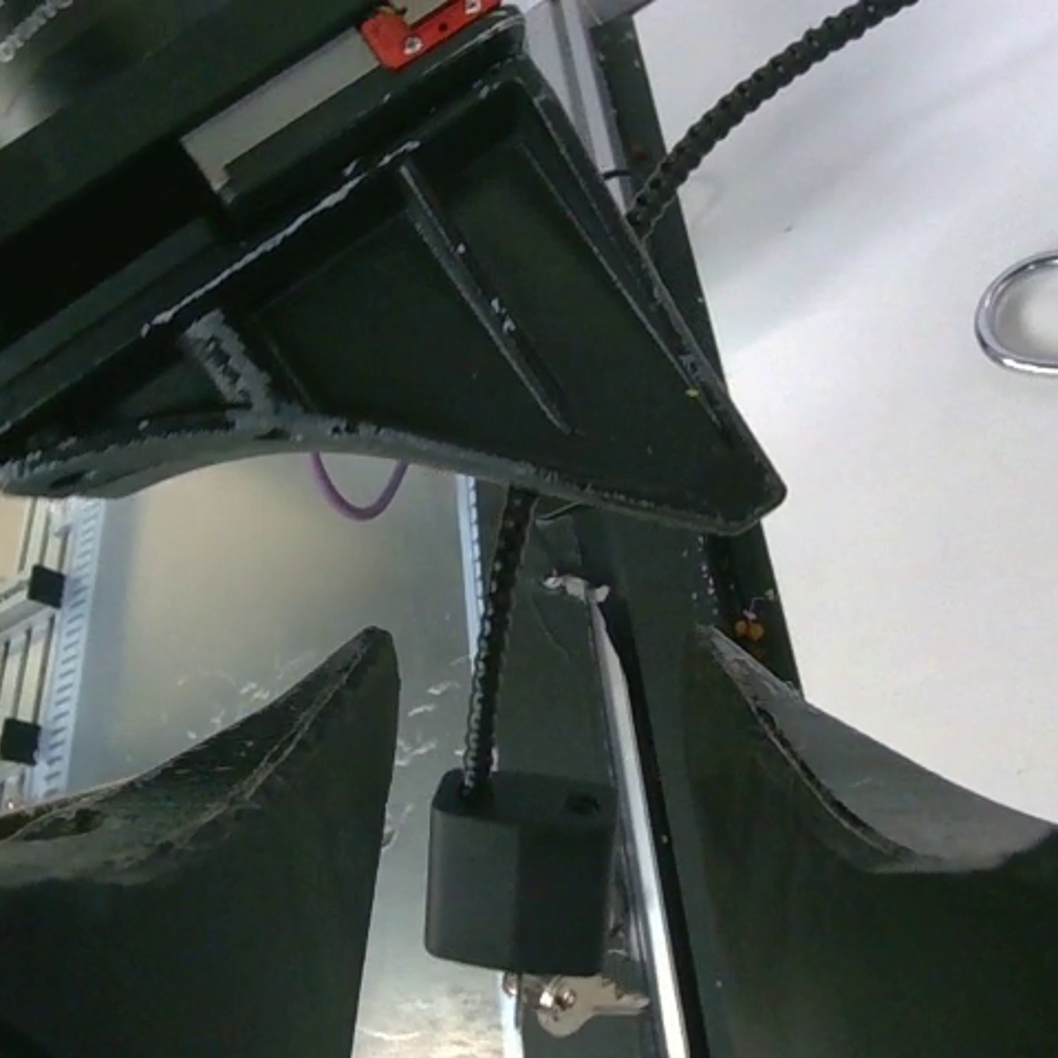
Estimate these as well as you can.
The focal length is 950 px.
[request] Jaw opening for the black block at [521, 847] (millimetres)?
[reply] roughly 31 mm
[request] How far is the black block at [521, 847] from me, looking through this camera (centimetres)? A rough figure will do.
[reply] Its depth is about 16 cm.
